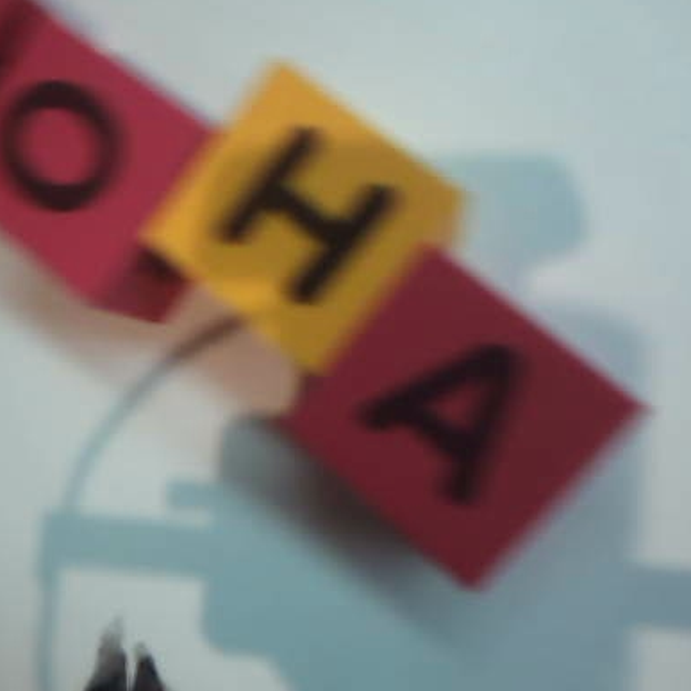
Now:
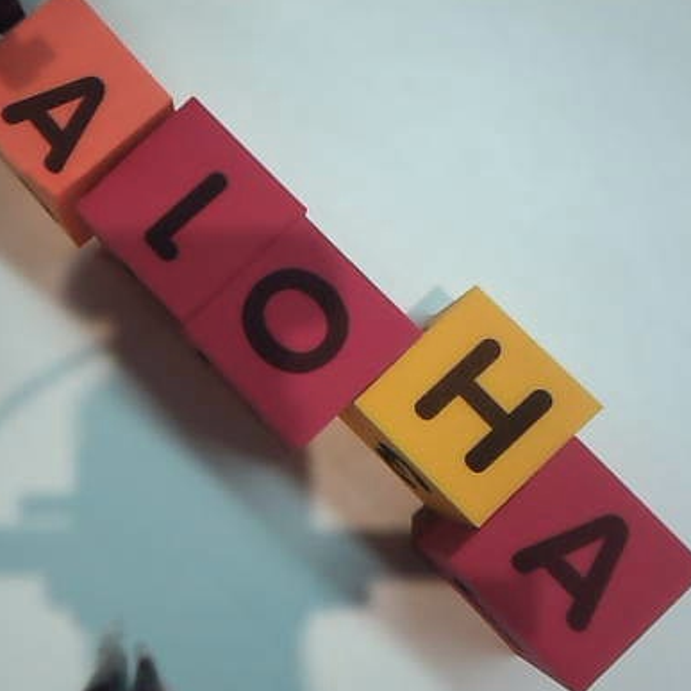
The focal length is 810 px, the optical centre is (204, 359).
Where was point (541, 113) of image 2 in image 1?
out of view
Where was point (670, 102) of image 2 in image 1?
out of view
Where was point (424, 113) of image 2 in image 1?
out of view
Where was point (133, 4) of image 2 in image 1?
out of view
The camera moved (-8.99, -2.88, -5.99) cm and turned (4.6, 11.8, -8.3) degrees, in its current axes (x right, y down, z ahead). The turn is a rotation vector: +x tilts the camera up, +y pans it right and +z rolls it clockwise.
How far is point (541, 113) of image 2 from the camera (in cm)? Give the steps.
Match in image 1: out of view, so can't triangulate
Depth by eye ~ 29.3 cm
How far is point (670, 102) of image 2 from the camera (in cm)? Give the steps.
Match in image 1: out of view, so can't triangulate
Depth by eye ~ 29.2 cm
